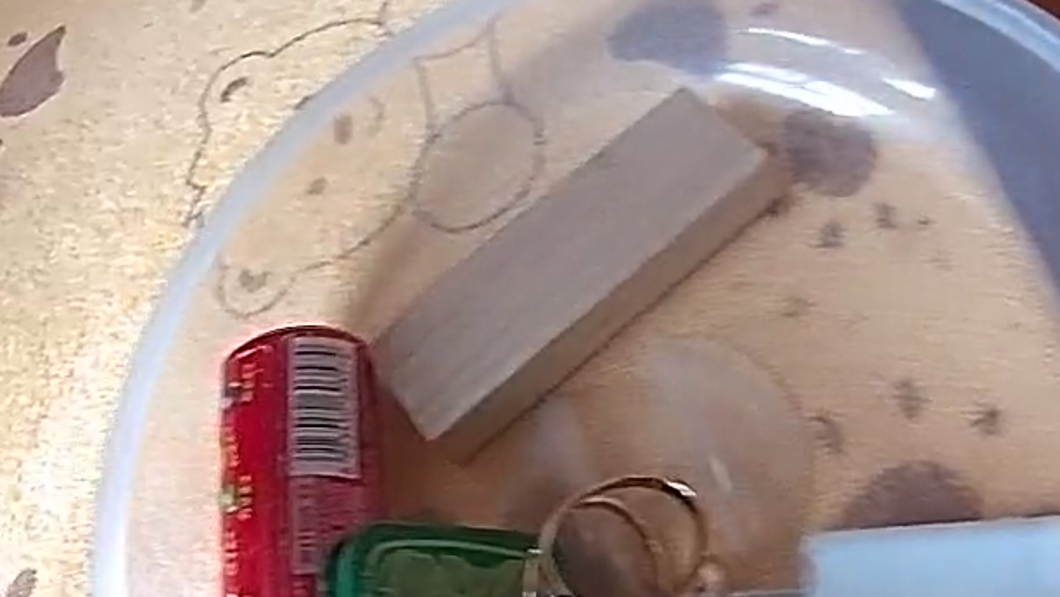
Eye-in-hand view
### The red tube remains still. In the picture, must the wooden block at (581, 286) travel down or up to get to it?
down

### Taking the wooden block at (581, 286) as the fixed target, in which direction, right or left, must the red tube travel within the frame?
right

